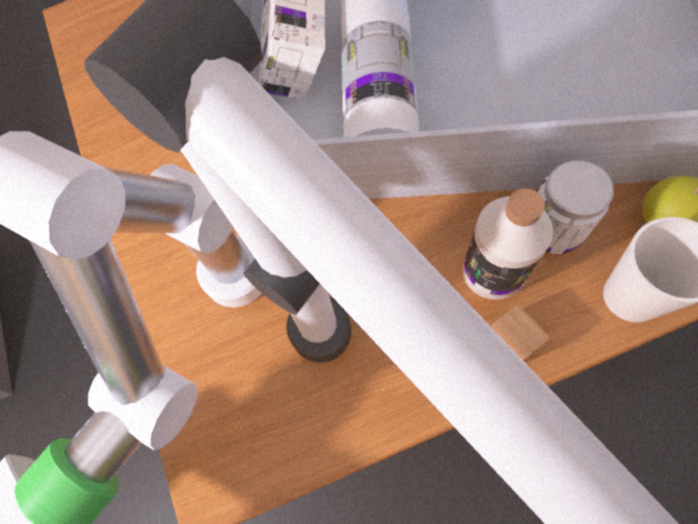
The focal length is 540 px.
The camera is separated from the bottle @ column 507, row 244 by 49.7 cm.
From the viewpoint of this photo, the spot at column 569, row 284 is 60.4 cm away.
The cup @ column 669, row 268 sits 56.6 cm from the camera.
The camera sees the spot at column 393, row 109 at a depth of 60.1 cm.
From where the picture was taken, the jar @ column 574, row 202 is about 53.5 cm away.
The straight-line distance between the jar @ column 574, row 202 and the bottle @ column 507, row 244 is 9.4 cm.
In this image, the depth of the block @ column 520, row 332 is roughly 54.9 cm.
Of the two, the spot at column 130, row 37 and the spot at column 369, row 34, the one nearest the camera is the spot at column 130, row 37.
